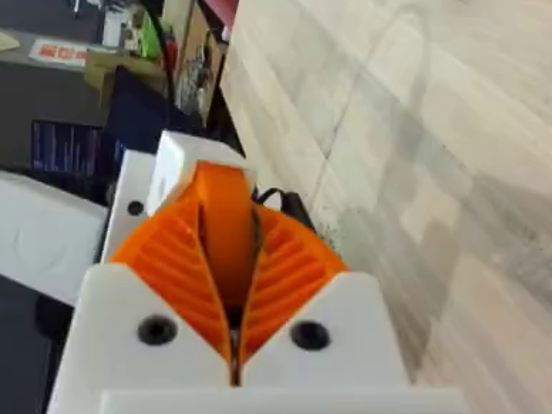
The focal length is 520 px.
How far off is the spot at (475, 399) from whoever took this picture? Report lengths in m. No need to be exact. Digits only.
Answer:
0.29
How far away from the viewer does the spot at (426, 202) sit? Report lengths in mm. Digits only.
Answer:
335
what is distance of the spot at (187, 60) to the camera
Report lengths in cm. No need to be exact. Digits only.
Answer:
133
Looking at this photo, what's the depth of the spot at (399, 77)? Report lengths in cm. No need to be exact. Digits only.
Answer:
37
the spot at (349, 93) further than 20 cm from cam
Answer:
yes
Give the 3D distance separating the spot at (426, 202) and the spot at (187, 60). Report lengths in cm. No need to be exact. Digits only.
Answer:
112
